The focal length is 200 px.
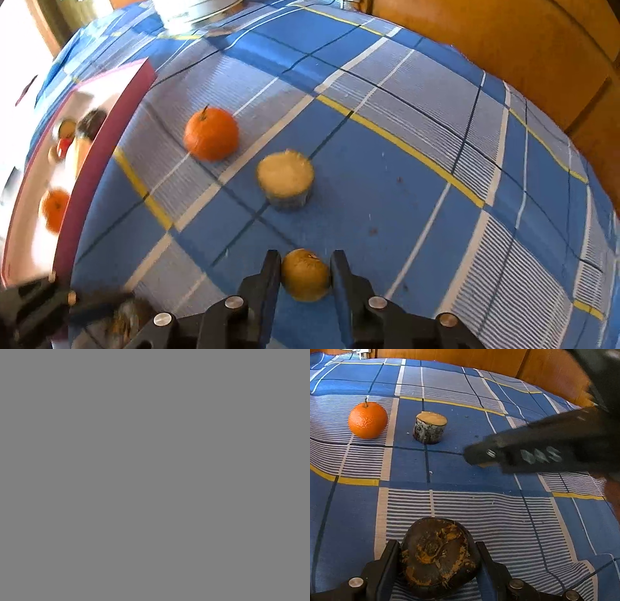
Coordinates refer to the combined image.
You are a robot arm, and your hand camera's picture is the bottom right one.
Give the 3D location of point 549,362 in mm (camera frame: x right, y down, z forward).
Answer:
(270, -346, 481)

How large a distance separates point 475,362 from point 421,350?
14.2 centimetres

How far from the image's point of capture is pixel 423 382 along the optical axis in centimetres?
30.4

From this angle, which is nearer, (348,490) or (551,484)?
(348,490)

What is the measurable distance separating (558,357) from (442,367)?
373 mm

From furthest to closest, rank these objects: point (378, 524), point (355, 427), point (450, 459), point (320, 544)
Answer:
point (450, 459) → point (355, 427) → point (378, 524) → point (320, 544)

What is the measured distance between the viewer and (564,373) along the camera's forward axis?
1.690 feet

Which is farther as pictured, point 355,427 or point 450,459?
point 450,459

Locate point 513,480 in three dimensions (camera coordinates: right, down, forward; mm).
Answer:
(52, 5, 204)

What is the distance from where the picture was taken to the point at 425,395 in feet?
0.898

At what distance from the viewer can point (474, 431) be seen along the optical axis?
0.245 m

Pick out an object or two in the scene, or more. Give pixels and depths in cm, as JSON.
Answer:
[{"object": "dark fruit", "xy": [438, 555], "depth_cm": 9.1}, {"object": "worktop", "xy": [500, 527], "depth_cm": 15.7}]

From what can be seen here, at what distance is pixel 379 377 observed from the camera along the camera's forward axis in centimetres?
28.1

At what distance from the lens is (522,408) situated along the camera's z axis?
13.85 inches

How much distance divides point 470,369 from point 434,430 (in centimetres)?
31.0

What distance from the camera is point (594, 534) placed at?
0.190 metres

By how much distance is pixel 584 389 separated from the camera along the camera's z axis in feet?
1.871

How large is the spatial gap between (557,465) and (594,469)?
18 millimetres
